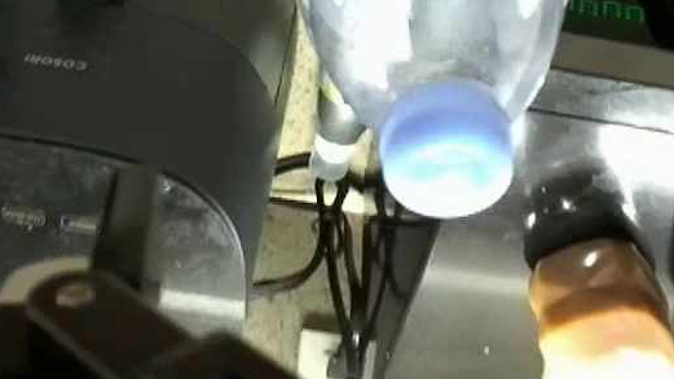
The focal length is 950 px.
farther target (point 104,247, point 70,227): Point 70,227.
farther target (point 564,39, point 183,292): Point 183,292.
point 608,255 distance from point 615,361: 6.2 cm.
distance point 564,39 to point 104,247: 35.9 cm.
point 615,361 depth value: 46.2 cm.
